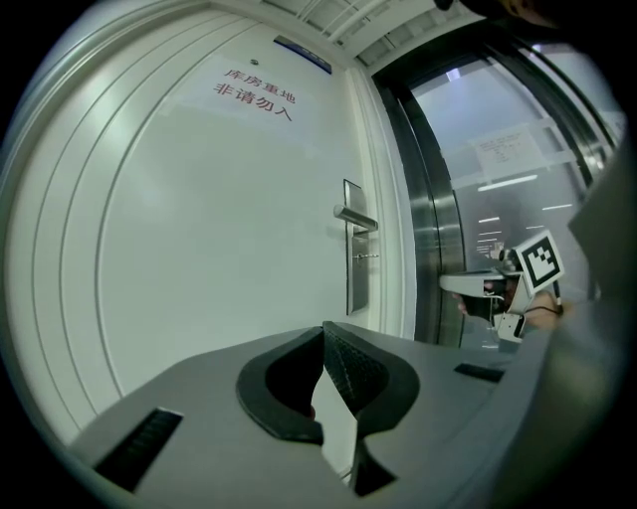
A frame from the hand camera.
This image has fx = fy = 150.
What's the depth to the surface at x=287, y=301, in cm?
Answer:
24.0
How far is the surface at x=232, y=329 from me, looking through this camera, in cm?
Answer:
18.2
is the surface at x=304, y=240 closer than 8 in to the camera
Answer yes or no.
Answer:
No
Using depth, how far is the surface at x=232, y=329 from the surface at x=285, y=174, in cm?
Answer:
27.7
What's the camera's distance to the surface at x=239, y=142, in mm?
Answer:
208
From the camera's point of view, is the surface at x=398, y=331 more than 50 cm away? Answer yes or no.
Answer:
No
